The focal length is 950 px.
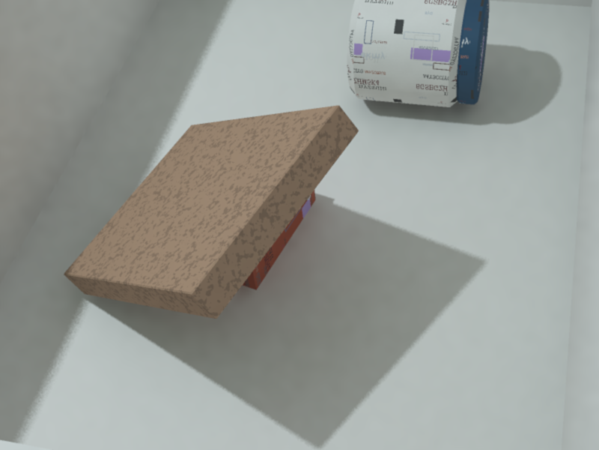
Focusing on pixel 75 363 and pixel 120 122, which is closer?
pixel 75 363

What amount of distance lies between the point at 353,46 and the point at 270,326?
21.8 centimetres

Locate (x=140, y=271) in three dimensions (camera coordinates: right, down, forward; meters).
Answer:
(-0.093, 0.027, 0.554)

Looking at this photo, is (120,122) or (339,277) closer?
(339,277)

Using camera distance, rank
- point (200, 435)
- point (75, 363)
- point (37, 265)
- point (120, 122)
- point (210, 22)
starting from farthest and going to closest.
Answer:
point (210, 22) > point (120, 122) > point (37, 265) > point (75, 363) > point (200, 435)

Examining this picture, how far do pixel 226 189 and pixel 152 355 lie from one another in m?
0.124

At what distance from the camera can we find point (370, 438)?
554mm

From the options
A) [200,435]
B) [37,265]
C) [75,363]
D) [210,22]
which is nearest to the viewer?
[200,435]

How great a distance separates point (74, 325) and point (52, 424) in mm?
74

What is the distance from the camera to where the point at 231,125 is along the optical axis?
633 mm

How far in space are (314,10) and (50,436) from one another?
44.4 cm

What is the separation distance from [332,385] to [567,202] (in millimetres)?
217

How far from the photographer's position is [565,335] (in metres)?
0.589

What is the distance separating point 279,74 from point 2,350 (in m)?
0.317

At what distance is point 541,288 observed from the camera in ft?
2.018

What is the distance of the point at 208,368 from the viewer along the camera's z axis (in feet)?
1.955

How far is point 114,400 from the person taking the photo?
1.923ft

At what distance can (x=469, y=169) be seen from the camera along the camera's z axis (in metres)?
0.692

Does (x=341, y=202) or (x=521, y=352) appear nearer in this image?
(x=521, y=352)

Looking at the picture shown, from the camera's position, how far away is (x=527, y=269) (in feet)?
2.054

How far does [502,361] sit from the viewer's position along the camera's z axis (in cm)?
58.0

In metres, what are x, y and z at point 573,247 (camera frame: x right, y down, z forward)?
(0.183, 0.015, 0.635)

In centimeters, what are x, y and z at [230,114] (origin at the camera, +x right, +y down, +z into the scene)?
(-5.5, -8.8, 75.7)
